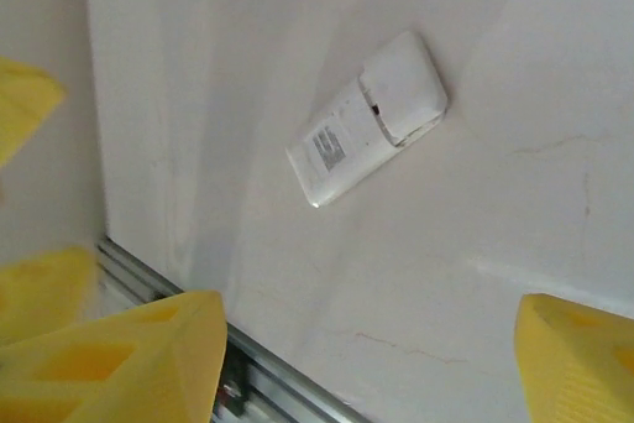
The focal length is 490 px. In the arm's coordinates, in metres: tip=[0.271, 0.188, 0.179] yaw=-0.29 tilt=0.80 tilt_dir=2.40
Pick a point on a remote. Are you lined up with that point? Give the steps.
Remote: pixel (366, 120)
Spot straight below the gripper: (623, 177)
Error right in the picture ~ -0.141 m
Error up in the picture ~ 0.015 m
Picture right, in the arm's axes = (cos(yaw), sin(yaw)) = (cos(-0.29), sin(-0.29)) = (0.958, -0.286)
Picture up, in the arm's axes = (-sin(yaw), cos(yaw)) = (0.286, 0.958)
Move = error right * picture right + error up * picture up = -0.141 * (0.958, -0.286) + 0.015 * (0.286, 0.958) = (-0.131, 0.055) m
Target = tip + move = (0.271, 0.188) + (-0.131, 0.055) = (0.140, 0.243) m
Length of the move = sqrt((-0.131)**2 + 0.055**2) = 0.142 m
Lined up (within 0.02 m)? 0.142 >= 0.02, so no
